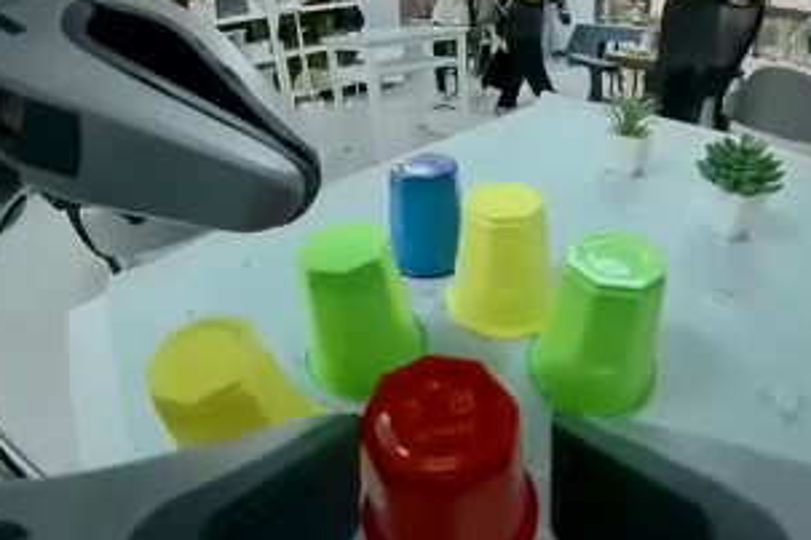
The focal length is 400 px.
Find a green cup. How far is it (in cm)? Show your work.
Location: (595, 351)
Opposite edges: (549, 318), (658, 330)
Size in the image = √((658 − 549)² + (330 − 318)²) = 110 px
Actual size ≈ 5.1 cm
Distance from the camera = focal length × actual size / size in the image = 400 × 5.1 / 110 = 18.5 cm
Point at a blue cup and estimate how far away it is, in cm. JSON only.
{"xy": [421, 183], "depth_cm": 26.5}
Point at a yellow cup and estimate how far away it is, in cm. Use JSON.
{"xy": [499, 292], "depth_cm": 22.9}
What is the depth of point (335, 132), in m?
3.25
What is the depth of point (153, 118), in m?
0.08
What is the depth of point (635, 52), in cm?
218.6
